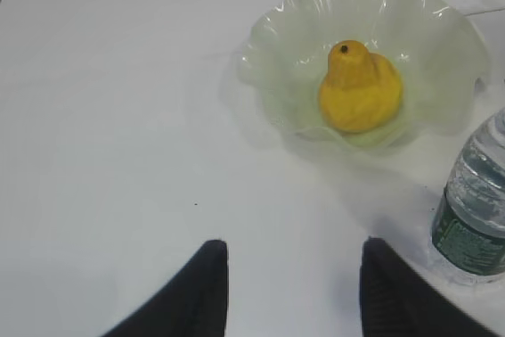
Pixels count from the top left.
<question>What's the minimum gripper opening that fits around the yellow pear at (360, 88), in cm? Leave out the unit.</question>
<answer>7.1</answer>
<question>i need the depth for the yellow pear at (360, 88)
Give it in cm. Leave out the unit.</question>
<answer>36.4</answer>
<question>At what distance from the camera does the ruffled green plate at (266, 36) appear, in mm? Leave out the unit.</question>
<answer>435</answer>
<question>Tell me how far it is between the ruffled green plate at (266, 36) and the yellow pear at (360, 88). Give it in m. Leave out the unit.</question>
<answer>0.124</answer>
